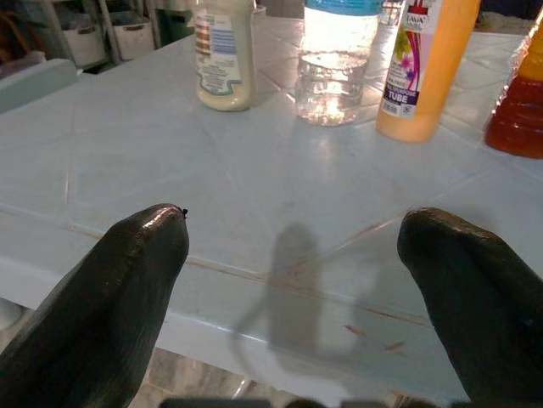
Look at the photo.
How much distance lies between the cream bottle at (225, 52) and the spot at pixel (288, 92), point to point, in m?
0.108 metres
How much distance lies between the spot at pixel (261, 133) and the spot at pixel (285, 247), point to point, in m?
0.147 metres
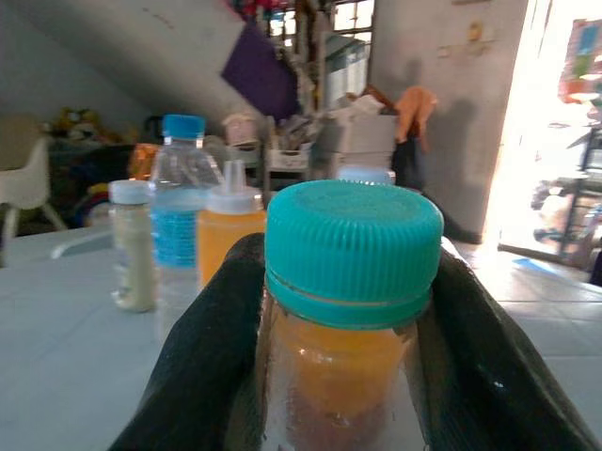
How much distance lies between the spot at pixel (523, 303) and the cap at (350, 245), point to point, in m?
0.536 metres
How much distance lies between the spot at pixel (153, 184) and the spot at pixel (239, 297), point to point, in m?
0.280 metres
